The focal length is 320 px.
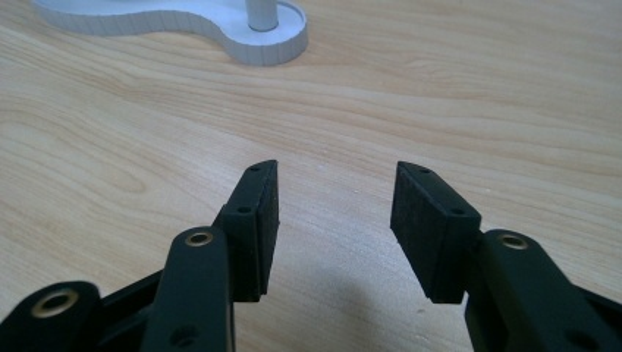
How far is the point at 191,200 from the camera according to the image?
150mm

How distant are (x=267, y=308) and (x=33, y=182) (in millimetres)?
132

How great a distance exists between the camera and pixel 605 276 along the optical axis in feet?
0.437

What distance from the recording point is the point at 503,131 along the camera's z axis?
18.0 cm

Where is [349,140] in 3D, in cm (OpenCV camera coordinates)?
(2.1, -1.9, 17.4)

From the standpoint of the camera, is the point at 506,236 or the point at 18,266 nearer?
the point at 506,236

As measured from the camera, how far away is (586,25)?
0.813ft

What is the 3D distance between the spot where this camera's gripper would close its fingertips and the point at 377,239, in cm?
4.2

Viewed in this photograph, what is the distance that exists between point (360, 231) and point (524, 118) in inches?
5.01

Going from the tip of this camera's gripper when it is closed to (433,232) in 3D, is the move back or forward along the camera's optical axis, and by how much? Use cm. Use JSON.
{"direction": "back", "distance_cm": 3.5}

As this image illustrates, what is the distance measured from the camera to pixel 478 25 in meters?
0.245

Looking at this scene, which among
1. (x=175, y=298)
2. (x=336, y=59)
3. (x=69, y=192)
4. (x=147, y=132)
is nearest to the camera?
(x=175, y=298)

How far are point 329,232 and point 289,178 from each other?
3.5 centimetres

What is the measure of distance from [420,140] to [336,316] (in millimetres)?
103

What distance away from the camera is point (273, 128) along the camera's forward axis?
0.584 ft

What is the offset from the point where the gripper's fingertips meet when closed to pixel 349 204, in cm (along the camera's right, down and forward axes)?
(1.0, 0.7, 3.9)

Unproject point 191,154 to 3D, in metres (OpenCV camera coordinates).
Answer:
(-0.062, -0.011, 0.166)

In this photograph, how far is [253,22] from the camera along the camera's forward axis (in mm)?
208

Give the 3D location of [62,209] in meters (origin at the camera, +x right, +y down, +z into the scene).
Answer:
(-0.115, 0.015, 0.146)

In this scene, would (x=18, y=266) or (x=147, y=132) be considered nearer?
(x=18, y=266)

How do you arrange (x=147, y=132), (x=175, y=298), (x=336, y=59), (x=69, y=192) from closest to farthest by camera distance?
(x=175, y=298), (x=69, y=192), (x=147, y=132), (x=336, y=59)

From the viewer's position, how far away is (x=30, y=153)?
16.5 centimetres

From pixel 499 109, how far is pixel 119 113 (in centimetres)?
22.4

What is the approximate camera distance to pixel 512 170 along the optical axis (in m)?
0.164

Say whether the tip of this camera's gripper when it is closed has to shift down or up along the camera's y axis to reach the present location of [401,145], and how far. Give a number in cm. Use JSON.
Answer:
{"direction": "up", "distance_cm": 2.3}

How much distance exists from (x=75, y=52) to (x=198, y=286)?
0.237 metres

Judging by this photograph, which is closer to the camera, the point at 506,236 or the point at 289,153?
the point at 506,236
